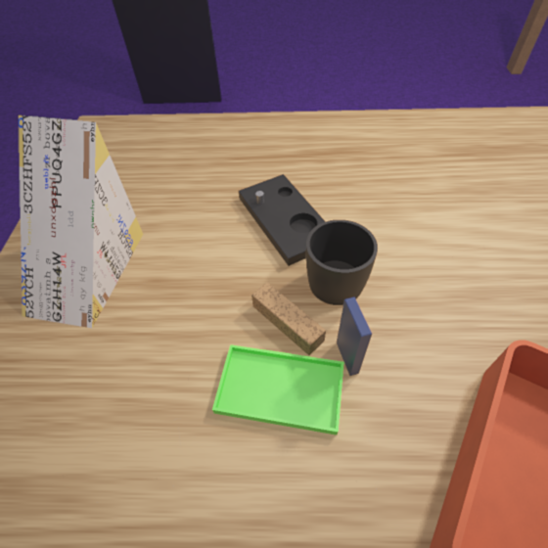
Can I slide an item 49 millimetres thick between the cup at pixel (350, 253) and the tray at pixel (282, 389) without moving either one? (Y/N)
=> Y
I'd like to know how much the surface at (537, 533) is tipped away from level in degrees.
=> 0°
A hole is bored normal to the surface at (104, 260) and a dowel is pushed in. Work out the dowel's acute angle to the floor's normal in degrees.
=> 90°
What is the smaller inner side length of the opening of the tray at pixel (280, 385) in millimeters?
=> 64 millimetres
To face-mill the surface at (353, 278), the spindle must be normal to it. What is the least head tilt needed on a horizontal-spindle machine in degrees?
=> 1°
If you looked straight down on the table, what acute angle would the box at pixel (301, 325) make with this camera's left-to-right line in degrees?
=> 46°
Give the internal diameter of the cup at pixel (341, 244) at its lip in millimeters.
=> 67 millimetres
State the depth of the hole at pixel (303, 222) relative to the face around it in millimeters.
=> 12 millimetres
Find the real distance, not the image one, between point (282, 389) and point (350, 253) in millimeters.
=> 178 millimetres
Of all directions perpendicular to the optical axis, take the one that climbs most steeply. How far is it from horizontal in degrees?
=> 38°
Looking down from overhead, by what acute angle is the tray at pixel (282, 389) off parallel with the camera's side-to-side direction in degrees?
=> 10°
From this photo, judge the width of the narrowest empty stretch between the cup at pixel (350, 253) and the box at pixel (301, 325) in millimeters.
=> 32 millimetres
